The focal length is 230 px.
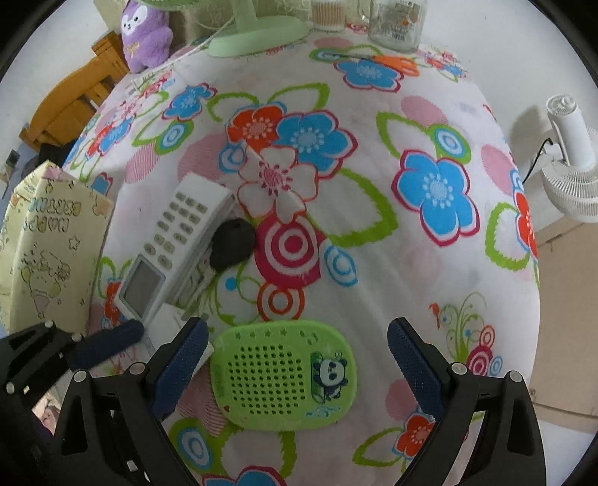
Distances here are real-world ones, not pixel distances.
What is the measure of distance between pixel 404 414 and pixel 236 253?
0.160 m

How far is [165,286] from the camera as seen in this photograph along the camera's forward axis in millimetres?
134

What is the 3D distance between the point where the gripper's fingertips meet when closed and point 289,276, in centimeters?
3.0

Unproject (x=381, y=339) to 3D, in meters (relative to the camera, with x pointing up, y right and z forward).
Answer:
(-0.052, 0.053, 0.130)

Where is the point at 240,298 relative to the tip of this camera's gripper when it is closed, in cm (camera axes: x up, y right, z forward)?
(0.9, -3.8, 1.7)

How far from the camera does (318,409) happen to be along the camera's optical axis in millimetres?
116

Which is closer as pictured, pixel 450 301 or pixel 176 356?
pixel 176 356

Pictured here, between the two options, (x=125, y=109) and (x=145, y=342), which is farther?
(x=125, y=109)

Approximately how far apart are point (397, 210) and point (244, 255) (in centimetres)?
11.2

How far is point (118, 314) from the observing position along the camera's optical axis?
0.498 ft

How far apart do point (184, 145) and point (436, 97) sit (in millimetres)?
282

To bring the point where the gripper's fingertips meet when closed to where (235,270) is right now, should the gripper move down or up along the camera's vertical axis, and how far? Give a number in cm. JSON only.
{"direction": "up", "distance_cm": 2.7}

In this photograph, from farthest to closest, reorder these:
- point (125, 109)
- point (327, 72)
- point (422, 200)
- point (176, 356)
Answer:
point (125, 109) > point (327, 72) > point (422, 200) > point (176, 356)

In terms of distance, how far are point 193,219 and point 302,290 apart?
0.283ft

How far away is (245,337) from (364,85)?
0.265 meters

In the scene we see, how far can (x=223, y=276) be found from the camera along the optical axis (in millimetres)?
151

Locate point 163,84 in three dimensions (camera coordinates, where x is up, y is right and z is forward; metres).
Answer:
(0.274, -0.214, 0.245)

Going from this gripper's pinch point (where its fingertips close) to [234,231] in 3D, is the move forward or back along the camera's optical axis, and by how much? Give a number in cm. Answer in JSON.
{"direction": "forward", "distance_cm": 2.3}

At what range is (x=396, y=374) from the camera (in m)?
0.123

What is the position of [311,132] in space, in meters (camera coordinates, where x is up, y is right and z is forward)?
(0.106, 0.013, 0.177)

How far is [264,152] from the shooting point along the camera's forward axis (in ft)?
0.576

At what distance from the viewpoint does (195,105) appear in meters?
0.210

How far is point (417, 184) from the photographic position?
0.155 metres

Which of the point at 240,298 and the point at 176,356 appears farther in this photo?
the point at 240,298

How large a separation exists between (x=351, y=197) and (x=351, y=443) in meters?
0.174

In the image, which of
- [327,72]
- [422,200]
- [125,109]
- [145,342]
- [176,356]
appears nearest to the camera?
[176,356]

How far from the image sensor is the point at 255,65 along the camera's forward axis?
0.222 m
